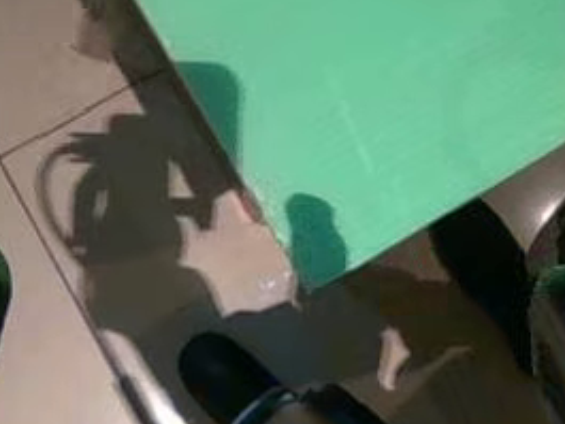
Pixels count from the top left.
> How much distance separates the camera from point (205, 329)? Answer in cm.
77.1 centimetres
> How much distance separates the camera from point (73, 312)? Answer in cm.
75.2 centimetres
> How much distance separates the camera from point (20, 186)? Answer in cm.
75.8 centimetres
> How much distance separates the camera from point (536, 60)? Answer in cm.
28.6 centimetres
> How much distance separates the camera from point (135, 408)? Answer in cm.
75.1 centimetres
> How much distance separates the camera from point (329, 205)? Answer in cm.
27.0 centimetres
